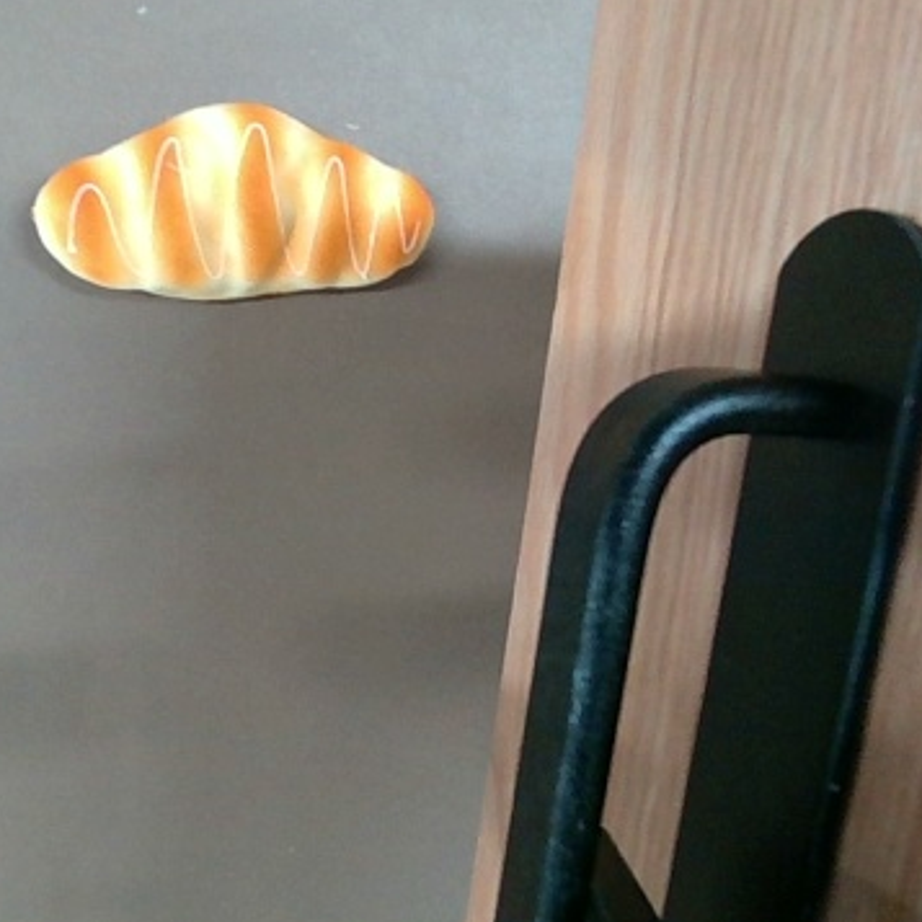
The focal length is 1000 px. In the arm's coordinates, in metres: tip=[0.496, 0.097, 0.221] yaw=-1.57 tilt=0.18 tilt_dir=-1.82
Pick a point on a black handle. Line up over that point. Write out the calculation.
Black handle: pixel (719, 698)
Where the gripper would land: (185, 500)
Error right in the image ≈ 0.070 m
Error up in the image ≈ 0.021 m, ignoring height (the point only appears below the landing spot because of the viewpoint)
Image right, in the arm's axes = (cos(yaw), sin(yaw)) = (cos(-1.57), sin(-1.57)) = (0.001, -1.000)
Image up, in the arm's axes = (-sin(yaw), cos(yaw)) = (1.000, 0.001)
Move = error right × image right + error up × image up = 0.070 × (0.001, -1.000) + 0.021 × (1.000, 0.001) = (0.021, -0.070) m
Goal = tip + move = (0.496, 0.097) + (0.021, -0.070) = (0.517, 0.027) m
Length of the move = √(0.021² + (-0.070)²) = 0.073 m
Lined up already (within 0.02 m)? 0.073 ≥ 0.02, so no
